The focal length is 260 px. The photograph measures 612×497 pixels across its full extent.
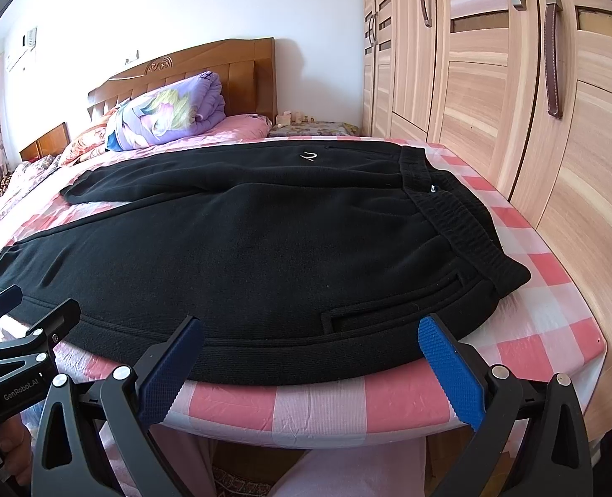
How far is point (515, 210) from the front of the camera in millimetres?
317

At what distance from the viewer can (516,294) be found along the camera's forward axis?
19.4 centimetres

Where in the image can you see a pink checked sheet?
(540, 303)

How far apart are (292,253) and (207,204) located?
0.15 m

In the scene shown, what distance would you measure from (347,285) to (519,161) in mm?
374

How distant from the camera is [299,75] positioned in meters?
1.54

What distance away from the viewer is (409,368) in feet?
0.51

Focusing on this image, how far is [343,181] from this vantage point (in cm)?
32.5

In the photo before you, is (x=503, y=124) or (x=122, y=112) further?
(x=122, y=112)

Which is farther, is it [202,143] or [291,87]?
[291,87]

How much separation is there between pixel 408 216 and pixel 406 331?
145 millimetres

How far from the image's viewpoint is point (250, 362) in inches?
6.27

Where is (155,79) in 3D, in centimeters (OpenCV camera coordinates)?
(-116.3, -128.1, 140.3)

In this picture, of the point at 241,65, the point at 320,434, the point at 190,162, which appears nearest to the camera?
the point at 320,434

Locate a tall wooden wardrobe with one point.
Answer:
[520,93]

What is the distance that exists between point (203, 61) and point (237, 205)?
5.831ft

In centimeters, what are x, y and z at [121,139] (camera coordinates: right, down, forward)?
(-106.7, -62.2, 110.7)

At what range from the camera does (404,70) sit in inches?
29.78

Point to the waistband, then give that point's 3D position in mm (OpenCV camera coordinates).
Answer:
[461, 224], at (161, -25, 232)

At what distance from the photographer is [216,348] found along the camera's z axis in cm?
16.8
